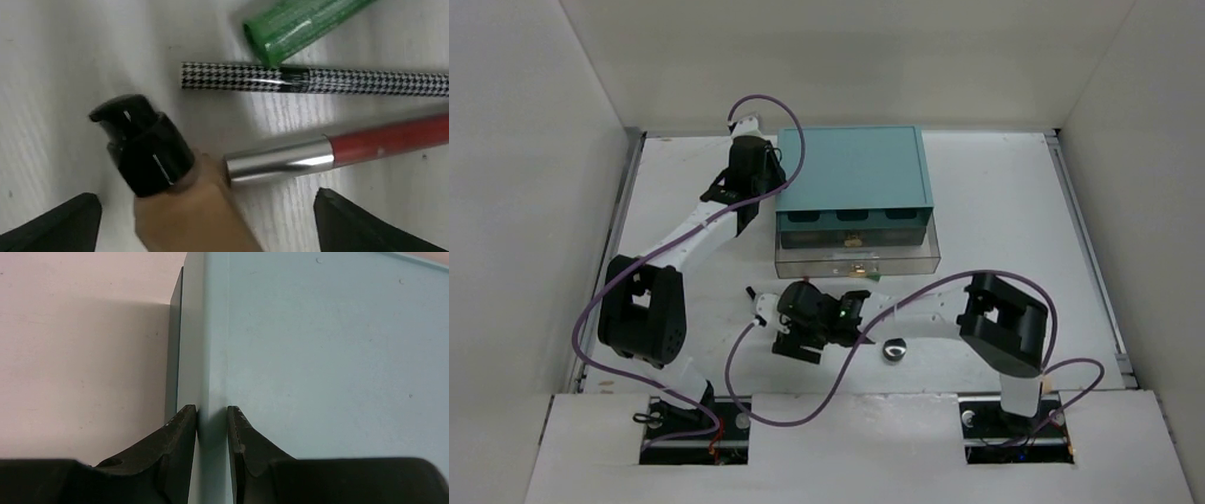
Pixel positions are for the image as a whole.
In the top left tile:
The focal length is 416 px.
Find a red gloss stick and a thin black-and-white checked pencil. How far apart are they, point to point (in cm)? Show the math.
Red gloss stick: at (428, 125), depth ≈ 16.1 cm
Thin black-and-white checked pencil: at (344, 79), depth ≈ 15.3 cm
Offset in the image plane ≈ 3.9 cm
Depth offset = 16.1 - 15.3 = 0.8 cm
Total distance = √(offset in the image plane² + depth offset²) = √(3.9² + 0.8²) = 4.0 cm
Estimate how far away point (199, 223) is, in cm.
12.9
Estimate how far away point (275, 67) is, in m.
0.145
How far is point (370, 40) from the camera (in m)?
0.154
